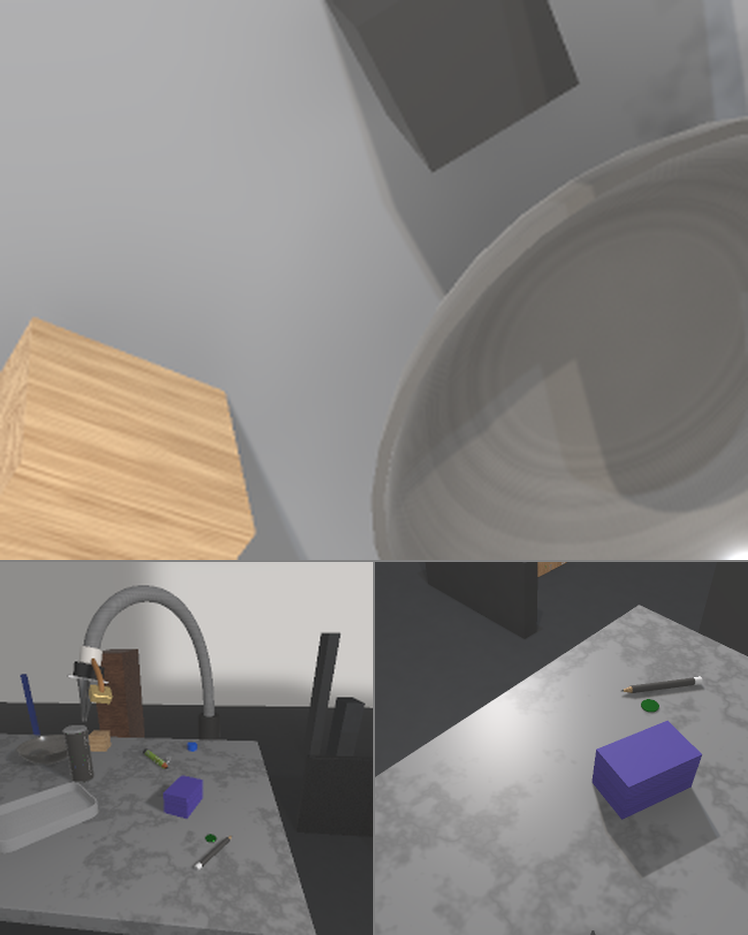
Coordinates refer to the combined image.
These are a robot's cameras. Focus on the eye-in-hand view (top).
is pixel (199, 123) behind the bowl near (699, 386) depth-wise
nope
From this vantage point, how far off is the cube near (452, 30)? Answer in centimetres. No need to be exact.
16 centimetres
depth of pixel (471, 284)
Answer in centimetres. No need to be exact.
18 centimetres
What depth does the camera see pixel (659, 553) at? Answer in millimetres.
273 millimetres
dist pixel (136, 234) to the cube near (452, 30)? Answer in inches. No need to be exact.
3 inches
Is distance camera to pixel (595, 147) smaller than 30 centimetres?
yep
